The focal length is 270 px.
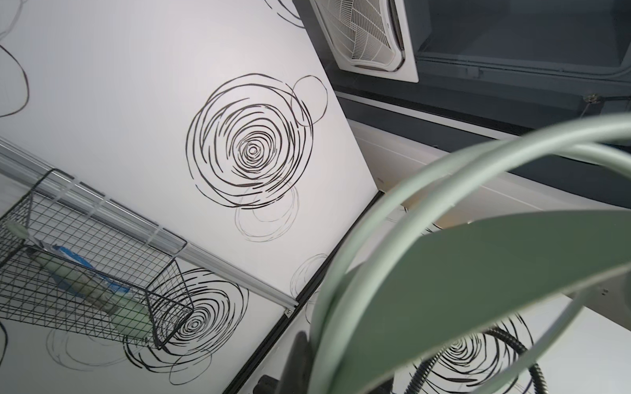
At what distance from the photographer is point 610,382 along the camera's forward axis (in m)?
0.573

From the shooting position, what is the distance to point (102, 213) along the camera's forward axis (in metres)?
0.468

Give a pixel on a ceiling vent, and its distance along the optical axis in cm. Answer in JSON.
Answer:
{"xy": [355, 16], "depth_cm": 200.5}

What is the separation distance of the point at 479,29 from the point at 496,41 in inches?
8.07

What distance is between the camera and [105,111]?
444 mm

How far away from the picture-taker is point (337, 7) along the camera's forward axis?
2.051 meters

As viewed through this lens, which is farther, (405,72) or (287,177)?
(405,72)

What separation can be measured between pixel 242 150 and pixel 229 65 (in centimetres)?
17.2

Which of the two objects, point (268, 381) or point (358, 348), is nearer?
point (358, 348)

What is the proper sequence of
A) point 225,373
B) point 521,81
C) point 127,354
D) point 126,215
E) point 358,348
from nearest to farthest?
point 358,348
point 126,215
point 127,354
point 225,373
point 521,81

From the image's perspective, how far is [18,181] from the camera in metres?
0.393

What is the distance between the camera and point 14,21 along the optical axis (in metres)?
0.351

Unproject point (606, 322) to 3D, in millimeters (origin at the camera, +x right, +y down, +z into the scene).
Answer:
(683, 273, 617)

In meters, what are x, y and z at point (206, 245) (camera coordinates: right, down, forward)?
(-0.270, 0.113, 0.663)

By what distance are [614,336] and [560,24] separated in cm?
204.1

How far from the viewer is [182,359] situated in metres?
0.765

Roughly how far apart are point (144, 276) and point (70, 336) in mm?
178

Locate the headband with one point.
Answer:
(475, 278)

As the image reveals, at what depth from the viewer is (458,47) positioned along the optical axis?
2064 mm
